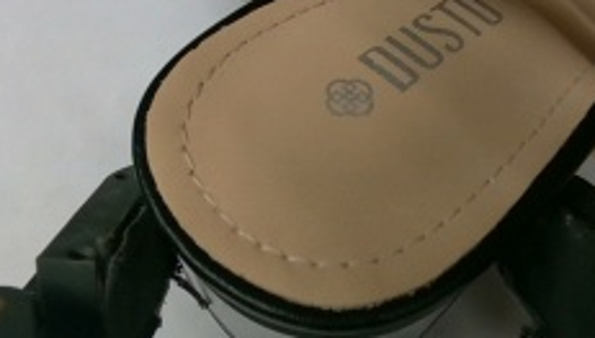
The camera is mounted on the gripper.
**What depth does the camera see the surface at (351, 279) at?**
~6.5 cm

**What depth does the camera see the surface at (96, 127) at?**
~16.5 cm

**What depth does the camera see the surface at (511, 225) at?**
~7.2 cm

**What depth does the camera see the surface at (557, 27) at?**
~9.4 cm

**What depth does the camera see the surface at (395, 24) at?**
~8.9 cm

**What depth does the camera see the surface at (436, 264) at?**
~6.7 cm

